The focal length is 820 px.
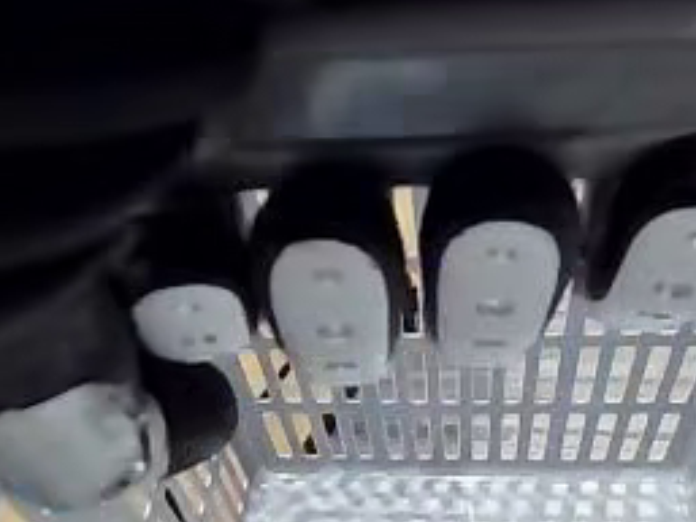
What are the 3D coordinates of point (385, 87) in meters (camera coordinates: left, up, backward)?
(-0.003, 0.015, -0.077)

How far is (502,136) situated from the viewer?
0.080 m

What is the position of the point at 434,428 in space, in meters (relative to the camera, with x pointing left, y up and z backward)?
(-0.041, -0.079, -0.376)

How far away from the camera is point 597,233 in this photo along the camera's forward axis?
86 mm

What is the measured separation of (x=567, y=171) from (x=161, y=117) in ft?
0.133

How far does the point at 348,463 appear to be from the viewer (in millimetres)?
396

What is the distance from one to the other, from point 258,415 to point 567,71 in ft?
1.087

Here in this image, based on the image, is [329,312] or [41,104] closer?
[41,104]

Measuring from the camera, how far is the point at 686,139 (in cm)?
7.9

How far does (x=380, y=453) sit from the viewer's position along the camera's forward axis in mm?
390

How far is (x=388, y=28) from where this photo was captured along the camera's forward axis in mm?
75

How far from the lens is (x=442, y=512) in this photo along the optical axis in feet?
1.239

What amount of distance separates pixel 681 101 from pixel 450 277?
2.5 cm

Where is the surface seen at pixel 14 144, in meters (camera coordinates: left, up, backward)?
(0.023, 0.008, -0.058)

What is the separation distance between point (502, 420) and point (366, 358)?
290mm

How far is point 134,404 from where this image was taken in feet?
0.290

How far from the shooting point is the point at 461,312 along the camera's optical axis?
0.086m

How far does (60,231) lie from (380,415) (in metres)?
0.318

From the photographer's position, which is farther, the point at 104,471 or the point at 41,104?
the point at 104,471

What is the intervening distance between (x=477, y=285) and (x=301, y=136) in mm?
23

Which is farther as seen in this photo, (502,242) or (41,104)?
(502,242)
